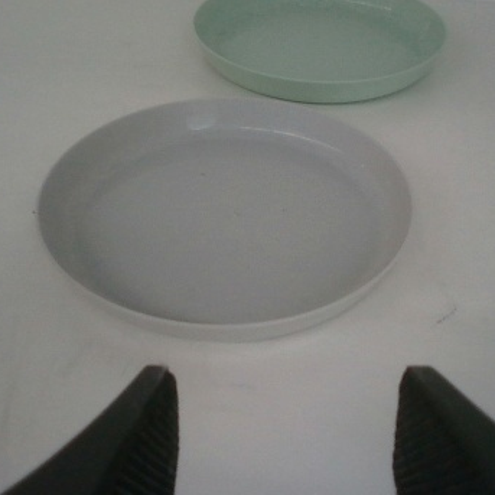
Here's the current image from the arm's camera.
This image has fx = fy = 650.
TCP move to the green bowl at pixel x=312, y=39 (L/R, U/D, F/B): Right 3.4 cm, then up 3.7 cm, then forward 43.0 cm
